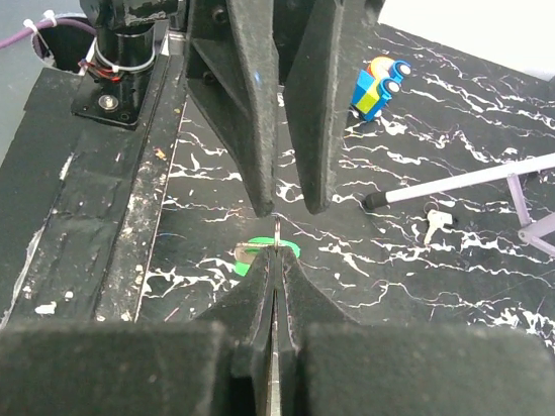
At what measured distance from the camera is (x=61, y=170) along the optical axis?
0.394 m

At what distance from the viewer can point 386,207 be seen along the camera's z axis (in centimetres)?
49.9

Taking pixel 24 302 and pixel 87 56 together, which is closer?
pixel 24 302

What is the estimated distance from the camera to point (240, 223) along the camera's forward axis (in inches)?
16.83

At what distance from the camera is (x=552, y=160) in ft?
1.237

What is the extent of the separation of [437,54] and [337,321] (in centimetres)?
73.5

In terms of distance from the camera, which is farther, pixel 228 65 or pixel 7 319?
pixel 7 319

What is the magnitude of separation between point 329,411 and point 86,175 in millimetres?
424

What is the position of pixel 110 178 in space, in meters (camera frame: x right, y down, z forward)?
(-0.172, -0.031, 0.410)

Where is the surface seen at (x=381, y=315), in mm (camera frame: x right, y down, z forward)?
(113, 117, 429)

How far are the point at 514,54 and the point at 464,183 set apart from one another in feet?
1.730

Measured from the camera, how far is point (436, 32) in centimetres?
73.1

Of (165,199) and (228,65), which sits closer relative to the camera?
(228,65)

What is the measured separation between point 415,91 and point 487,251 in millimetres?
273

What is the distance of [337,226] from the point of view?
46.4 centimetres

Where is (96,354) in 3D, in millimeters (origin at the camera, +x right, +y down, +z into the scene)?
(-15, 12, 32)

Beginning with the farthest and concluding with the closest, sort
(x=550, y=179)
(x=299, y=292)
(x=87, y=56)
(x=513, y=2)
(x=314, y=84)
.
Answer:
(x=513, y=2)
(x=550, y=179)
(x=87, y=56)
(x=314, y=84)
(x=299, y=292)

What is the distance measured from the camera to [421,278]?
1.532ft

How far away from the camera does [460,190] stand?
0.555 m

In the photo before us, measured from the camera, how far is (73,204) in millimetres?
384

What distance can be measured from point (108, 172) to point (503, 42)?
0.760m

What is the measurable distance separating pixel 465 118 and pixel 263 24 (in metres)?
0.595

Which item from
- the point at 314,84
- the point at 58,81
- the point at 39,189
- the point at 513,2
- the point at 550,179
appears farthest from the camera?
the point at 513,2
